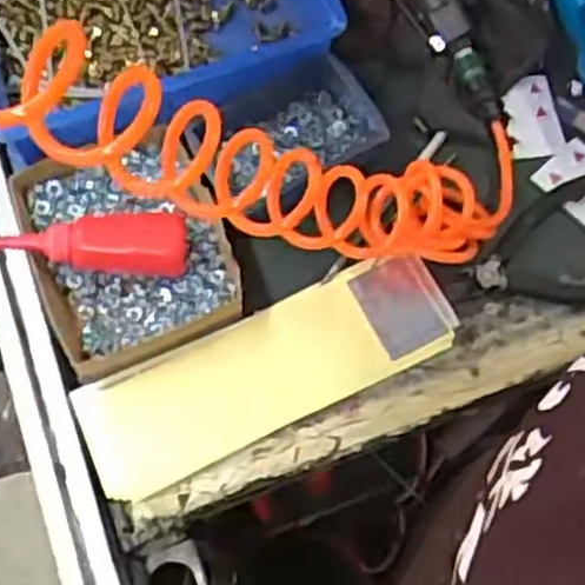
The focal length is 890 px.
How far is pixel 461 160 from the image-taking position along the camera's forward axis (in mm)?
742

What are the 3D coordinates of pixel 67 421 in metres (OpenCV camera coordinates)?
(-0.175, 0.101, 0.698)

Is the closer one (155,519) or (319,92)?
(155,519)

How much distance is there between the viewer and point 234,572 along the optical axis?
1029mm

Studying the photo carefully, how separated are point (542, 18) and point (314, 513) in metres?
0.60

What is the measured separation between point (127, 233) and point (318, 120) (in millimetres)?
196

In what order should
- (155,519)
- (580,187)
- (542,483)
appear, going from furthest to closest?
(580,187)
(155,519)
(542,483)

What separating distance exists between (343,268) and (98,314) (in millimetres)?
194

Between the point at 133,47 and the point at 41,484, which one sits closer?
the point at 41,484

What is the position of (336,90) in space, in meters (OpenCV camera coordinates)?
(0.036, -0.168, 0.735)

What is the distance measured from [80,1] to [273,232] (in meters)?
0.37

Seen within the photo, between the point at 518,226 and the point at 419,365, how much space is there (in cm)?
13.7

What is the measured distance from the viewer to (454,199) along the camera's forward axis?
0.71 meters

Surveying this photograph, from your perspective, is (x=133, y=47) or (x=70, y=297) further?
(x=133, y=47)

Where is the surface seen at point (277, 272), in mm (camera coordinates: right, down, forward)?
(-13, -18, 780)

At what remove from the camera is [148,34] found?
775 millimetres

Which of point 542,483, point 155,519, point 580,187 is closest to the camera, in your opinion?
point 542,483

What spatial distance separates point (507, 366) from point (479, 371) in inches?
0.85

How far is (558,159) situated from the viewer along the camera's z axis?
73.7 cm

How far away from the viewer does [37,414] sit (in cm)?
69.2

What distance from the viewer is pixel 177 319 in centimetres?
68.4

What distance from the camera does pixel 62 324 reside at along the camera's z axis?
67.8 centimetres

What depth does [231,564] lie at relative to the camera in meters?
1.03
